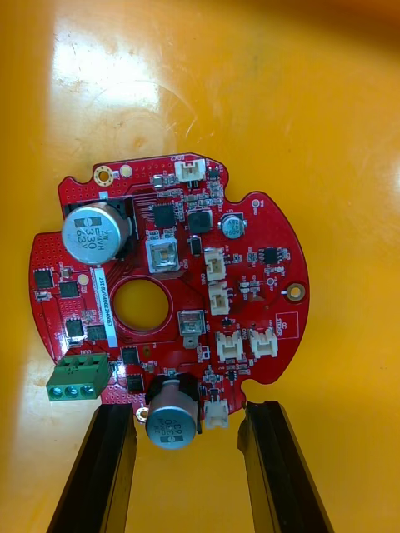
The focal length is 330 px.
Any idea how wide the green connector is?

About 1.9 centimetres.

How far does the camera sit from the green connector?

About 10.0 centimetres.

